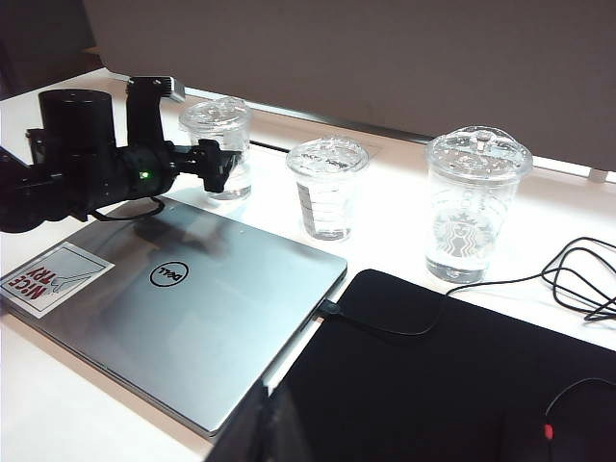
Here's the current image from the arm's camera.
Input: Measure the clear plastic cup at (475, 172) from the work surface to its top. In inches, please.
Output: 5.9
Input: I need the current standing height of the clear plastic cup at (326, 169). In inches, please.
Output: 4.3
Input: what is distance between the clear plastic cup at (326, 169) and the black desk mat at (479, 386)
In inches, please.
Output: 10.1
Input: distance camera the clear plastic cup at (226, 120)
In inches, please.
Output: 22.0
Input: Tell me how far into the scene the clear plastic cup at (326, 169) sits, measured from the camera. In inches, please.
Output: 18.8
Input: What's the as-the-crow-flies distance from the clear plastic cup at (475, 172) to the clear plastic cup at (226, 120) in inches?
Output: 12.6
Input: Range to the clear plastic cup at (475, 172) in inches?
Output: 15.3
